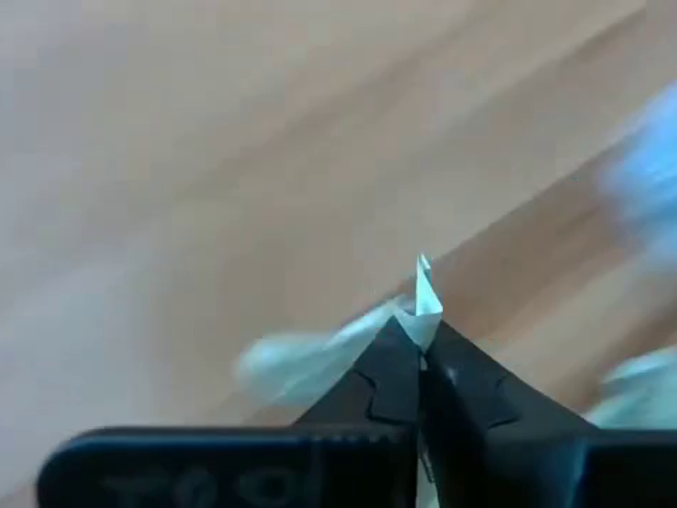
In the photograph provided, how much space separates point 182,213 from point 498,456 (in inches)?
5.39

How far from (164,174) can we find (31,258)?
1.96 inches

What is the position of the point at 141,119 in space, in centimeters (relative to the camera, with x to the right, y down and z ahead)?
(-6.7, -4.6, 16.3)

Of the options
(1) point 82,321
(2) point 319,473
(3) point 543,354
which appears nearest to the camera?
(2) point 319,473

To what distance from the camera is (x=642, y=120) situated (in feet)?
0.62

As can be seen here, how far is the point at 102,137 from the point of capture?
161 millimetres

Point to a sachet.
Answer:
(423, 294)

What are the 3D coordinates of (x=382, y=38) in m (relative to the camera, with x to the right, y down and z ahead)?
(0.017, -0.083, 0.175)

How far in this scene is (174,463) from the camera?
37 mm

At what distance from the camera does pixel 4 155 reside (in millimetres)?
157

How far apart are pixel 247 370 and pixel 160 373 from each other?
0.03 m

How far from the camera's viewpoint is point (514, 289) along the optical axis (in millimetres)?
179

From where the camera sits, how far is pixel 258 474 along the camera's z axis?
0.04 m

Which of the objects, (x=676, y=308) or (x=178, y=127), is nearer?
(x=178, y=127)

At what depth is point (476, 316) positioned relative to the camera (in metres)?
0.18

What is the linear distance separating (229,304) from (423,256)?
0.07 metres

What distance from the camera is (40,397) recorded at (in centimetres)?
15.6

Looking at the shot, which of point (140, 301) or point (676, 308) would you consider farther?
point (676, 308)
